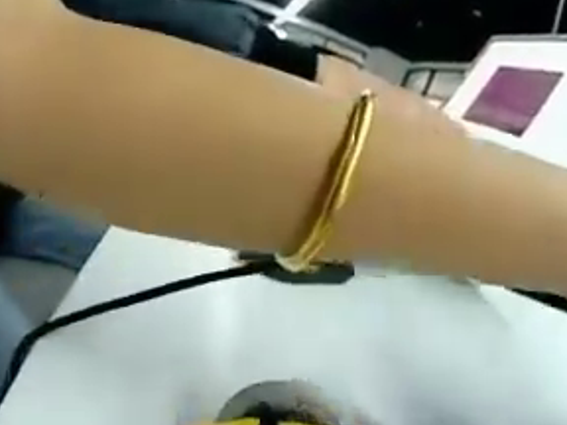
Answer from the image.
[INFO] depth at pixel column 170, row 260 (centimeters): 25.6
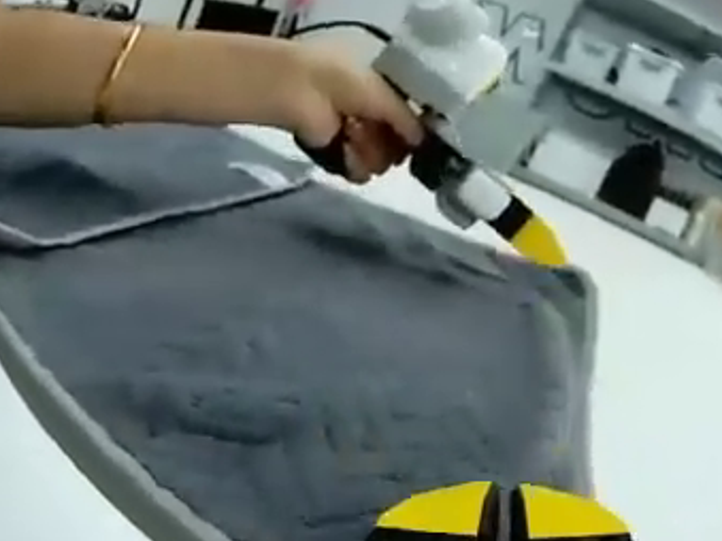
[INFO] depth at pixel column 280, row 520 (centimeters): 11.5
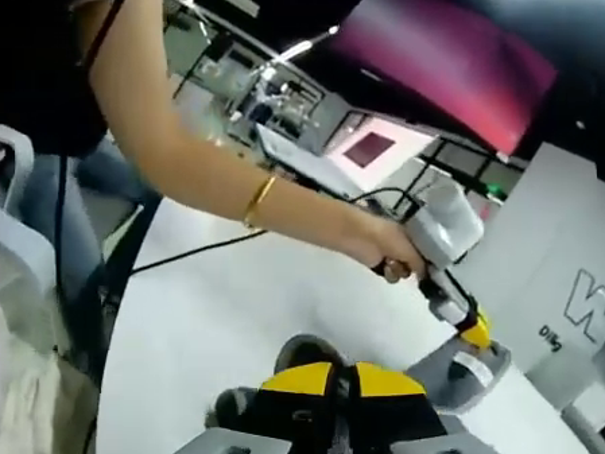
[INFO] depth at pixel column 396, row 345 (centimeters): 41.2
